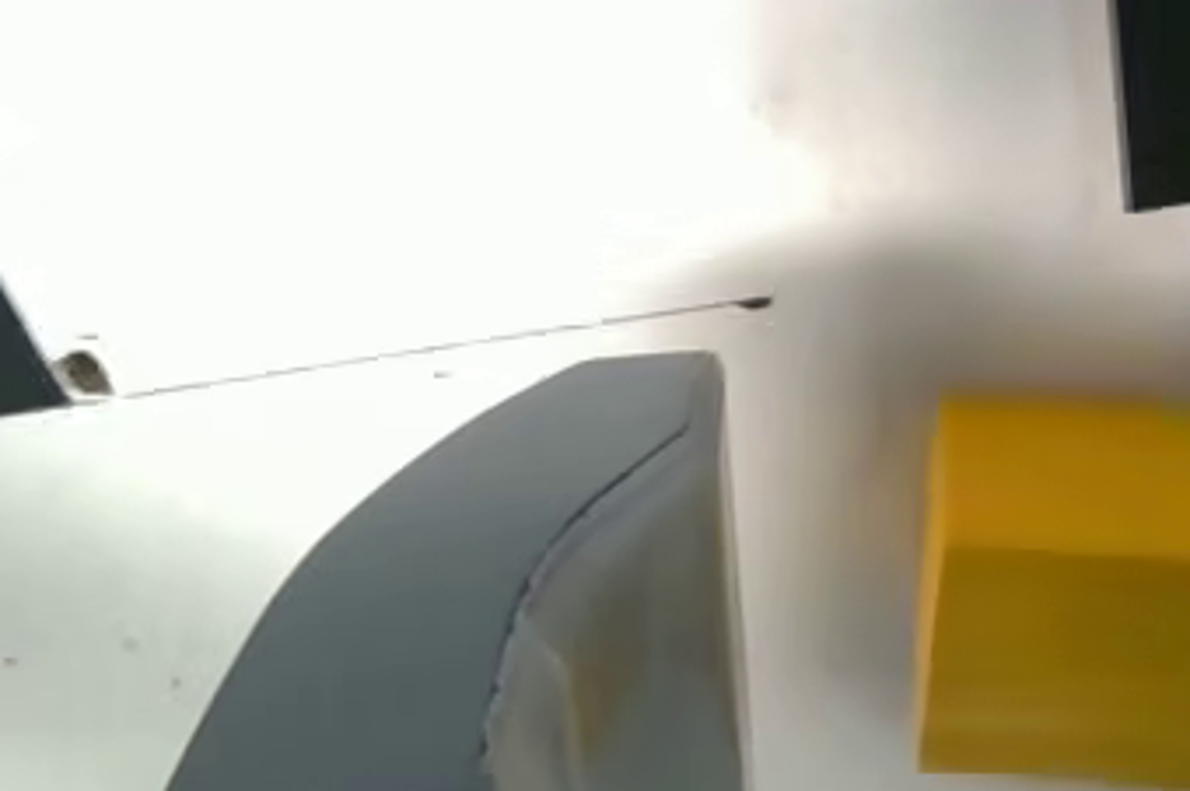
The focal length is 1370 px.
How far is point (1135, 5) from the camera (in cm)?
16.9
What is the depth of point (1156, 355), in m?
0.195
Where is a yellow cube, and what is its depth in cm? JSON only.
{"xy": [1100, 572], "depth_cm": 17.0}
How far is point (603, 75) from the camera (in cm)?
18.3
